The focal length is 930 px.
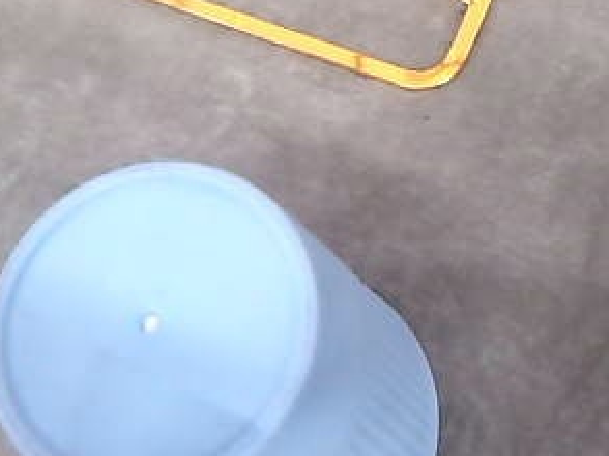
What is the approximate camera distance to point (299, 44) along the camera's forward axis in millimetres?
288

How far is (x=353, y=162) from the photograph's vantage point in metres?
0.273

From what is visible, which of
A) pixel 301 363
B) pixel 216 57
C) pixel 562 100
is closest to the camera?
pixel 301 363

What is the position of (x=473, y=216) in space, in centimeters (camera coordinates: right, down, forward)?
(4.7, -0.3, 26.1)

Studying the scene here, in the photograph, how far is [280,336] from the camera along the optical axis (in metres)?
0.146

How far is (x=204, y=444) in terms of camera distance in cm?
14.2

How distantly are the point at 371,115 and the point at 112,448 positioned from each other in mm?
157

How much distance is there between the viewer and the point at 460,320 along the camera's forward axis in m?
0.253

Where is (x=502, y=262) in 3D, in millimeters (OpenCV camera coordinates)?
(54, 9, 256)

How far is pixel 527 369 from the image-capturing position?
24.5 cm

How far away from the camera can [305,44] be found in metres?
0.287

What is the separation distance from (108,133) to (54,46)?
3.9 cm

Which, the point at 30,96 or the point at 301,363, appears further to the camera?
the point at 30,96

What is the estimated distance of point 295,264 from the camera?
0.490 ft

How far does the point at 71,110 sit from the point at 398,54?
4.10 inches

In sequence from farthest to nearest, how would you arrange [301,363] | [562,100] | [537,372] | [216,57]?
[216,57] > [562,100] > [537,372] > [301,363]

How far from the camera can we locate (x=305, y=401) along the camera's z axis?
0.147 metres

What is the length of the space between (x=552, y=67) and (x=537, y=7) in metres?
0.021

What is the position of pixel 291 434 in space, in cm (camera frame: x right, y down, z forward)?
(-0.2, 3.2, 14.7)

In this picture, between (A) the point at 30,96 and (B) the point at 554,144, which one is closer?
(B) the point at 554,144

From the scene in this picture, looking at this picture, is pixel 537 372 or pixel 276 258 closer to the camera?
pixel 276 258

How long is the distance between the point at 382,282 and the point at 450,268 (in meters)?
0.019

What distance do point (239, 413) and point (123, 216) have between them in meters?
0.039
